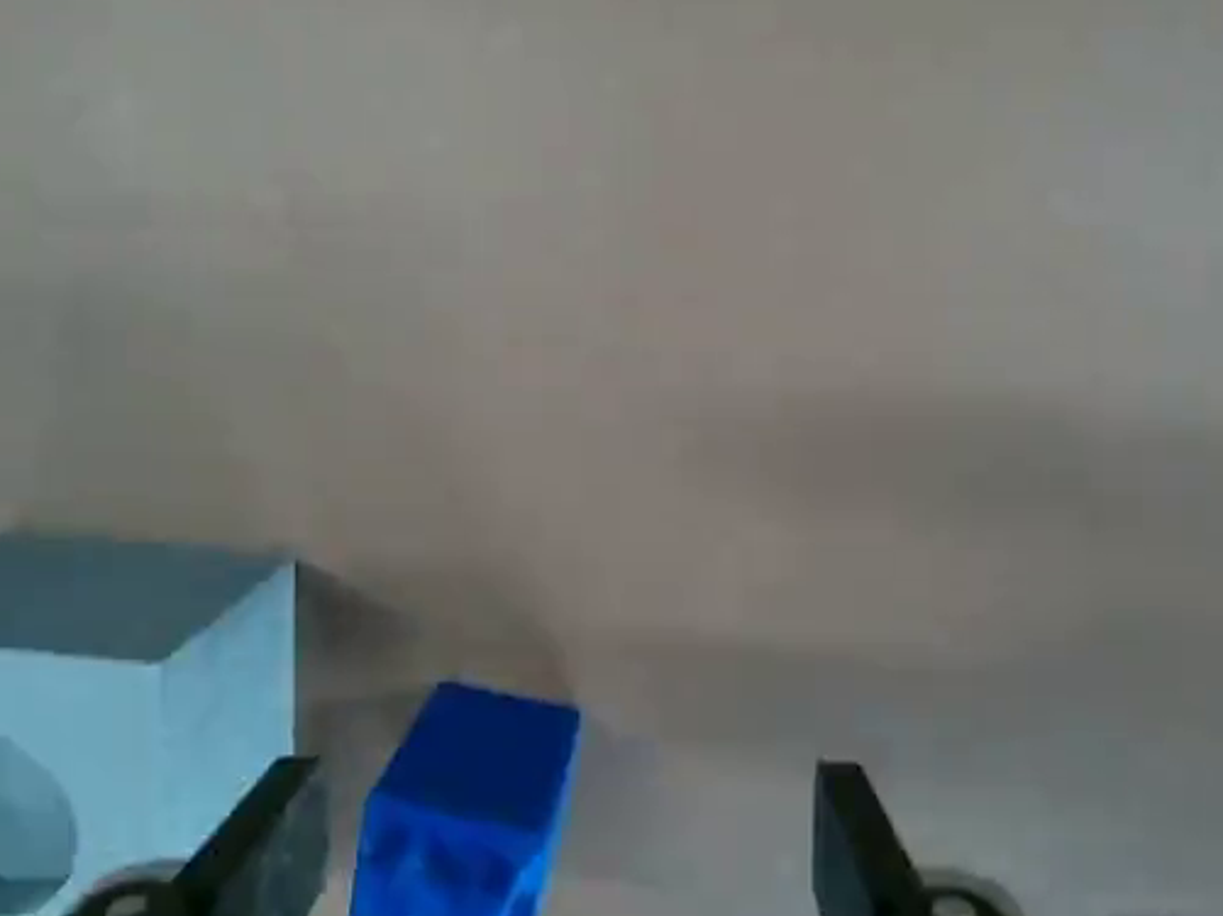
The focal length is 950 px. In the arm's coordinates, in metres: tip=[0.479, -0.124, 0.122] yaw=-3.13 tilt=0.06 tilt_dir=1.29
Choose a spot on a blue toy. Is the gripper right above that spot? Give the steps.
Blue toy: pixel (465, 812)
Going straight down, the gripper lands at: (611, 568)
Offset right in the image: about -0.032 m
Offset up in the image: about -0.043 m
Image right, in the arm's axes = (cos(yaw), sin(yaw)) = (cos(-3.13), sin(-3.13)) = (-1.000, -0.012)
Image up, in the arm's axes = (-sin(yaw), cos(yaw)) = (0.012, -1.000)
Move = offset right * image right + offset up * image up = -0.032 * (-1.000, -0.012) + (-0.043) * (0.012, -1.000) = (0.031, 0.043) m
New position = tip + move = (0.479, -0.124) + (0.031, 0.043) = (0.510, -0.081) m
Distance to move = sqrt(0.031^2 + 0.043^2) = 0.053 m
Lined up (within 0.02 m)? 0.053 >= 0.02, so no
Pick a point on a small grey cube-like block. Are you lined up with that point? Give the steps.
Small grey cube-like block: pixel (64, 702)
Going straight down, the gripper lands at: (611, 568)
Offset right in the image: about -0.120 m
Offset up in the image: about -0.010 m
Image right, in the arm's axes = (cos(yaw), sin(yaw)) = (cos(-3.13), sin(-3.13)) = (-1.000, -0.012)
Image up, in the arm's axes = (-sin(yaw), cos(yaw)) = (0.012, -1.000)
Move = offset right * image right + offset up * image up = -0.120 * (-1.000, -0.012) + (-0.010) * (0.012, -1.000) = (0.120, 0.011) m
New position = tip + move = (0.479, -0.124) + (0.120, 0.011) = (0.599, -0.113) m
Distance to move = sqrt(0.120^2 + 0.011^2) = 0.121 m
Lined up (within 0.02 m)? 0.121 >= 0.02, so no
